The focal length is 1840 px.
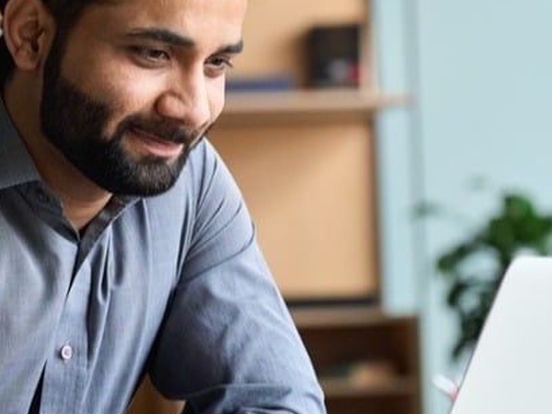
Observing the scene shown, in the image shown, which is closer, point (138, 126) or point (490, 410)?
point (490, 410)

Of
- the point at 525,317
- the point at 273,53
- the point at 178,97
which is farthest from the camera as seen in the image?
the point at 273,53

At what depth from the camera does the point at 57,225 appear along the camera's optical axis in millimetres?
1854

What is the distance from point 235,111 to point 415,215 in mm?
612

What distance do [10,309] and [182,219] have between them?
0.30 m

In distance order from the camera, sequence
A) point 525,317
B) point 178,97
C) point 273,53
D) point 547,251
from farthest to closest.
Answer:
1. point 273,53
2. point 547,251
3. point 178,97
4. point 525,317

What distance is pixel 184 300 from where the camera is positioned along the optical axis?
2.01 meters

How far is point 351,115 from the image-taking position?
5150 millimetres

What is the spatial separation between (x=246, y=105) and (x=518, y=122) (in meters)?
0.94

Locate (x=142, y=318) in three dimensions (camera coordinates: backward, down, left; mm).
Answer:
(-1965, 120, 143)

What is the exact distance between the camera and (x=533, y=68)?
5335 mm

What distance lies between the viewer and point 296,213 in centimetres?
515

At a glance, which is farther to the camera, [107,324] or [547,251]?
[547,251]

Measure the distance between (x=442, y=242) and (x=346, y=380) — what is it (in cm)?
57

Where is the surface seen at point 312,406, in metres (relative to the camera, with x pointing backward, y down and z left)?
(-1.95, 0.21, -0.04)

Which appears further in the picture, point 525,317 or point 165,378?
point 165,378

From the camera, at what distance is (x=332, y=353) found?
5.13 m

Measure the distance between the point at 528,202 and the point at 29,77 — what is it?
2.55m

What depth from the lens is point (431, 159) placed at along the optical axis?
17.4ft

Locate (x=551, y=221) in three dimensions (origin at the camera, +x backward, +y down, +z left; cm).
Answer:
(-425, 3, -63)

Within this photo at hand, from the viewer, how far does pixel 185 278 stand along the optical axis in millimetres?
2035

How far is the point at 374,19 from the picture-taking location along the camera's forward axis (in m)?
5.21

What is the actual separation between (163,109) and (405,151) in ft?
11.4
